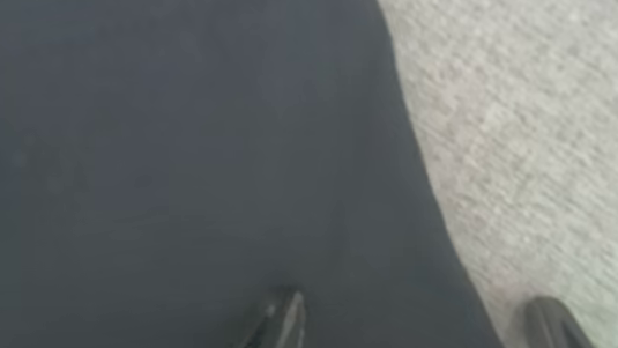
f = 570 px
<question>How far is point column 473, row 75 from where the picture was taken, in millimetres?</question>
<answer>about 107 mm</answer>
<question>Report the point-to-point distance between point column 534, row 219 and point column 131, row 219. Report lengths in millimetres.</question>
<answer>about 71 mm</answer>
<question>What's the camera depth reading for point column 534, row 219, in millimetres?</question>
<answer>about 101 mm</answer>
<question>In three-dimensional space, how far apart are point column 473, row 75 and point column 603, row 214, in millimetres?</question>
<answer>about 36 mm</answer>
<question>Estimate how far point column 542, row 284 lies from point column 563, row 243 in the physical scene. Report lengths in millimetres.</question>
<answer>about 9 mm</answer>
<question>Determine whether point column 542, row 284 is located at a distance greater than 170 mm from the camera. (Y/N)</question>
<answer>N</answer>
